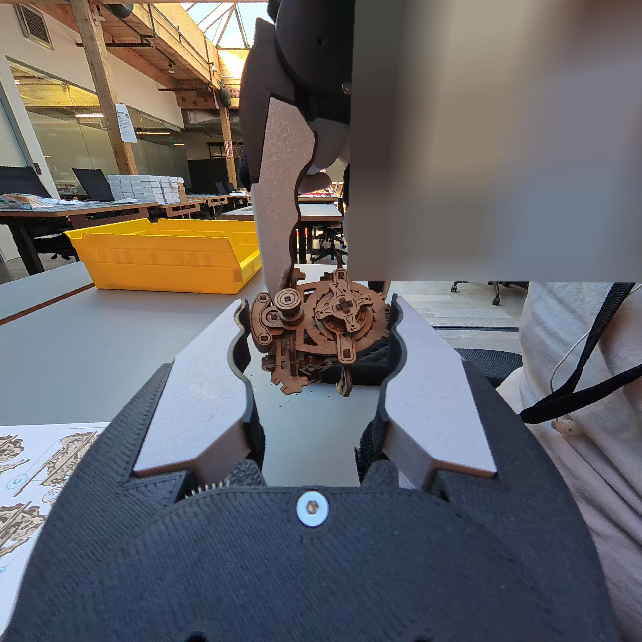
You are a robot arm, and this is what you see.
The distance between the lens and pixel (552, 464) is 0.061 m.
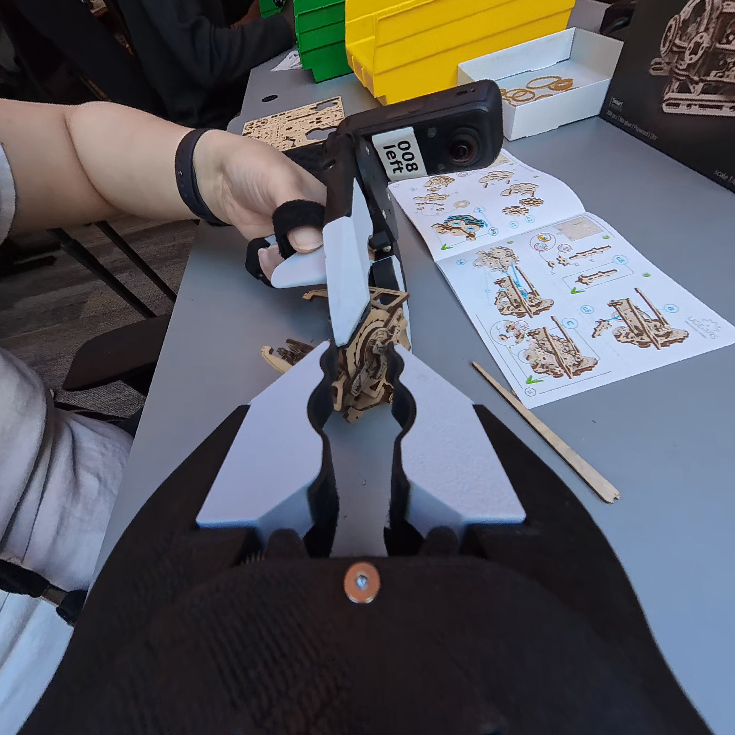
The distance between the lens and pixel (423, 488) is 0.069 m.
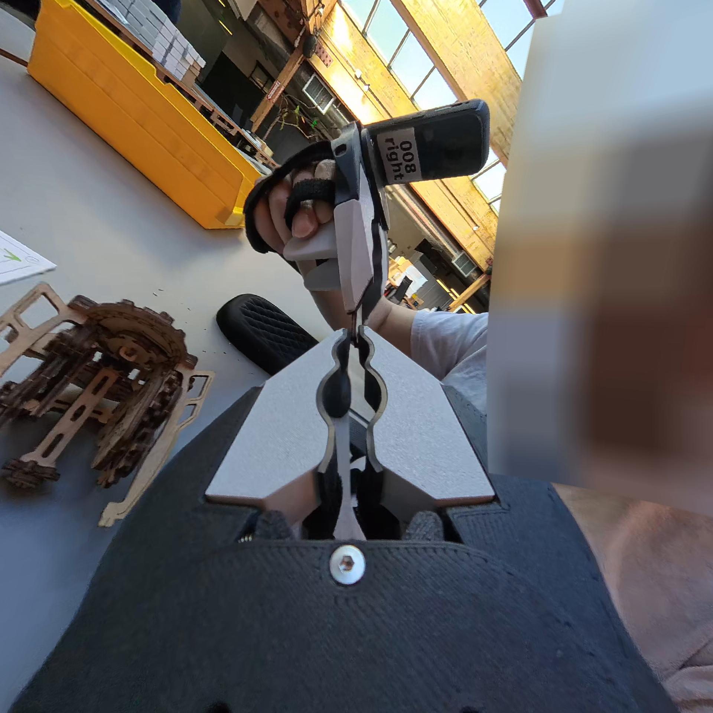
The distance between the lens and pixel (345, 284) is 0.161 m.
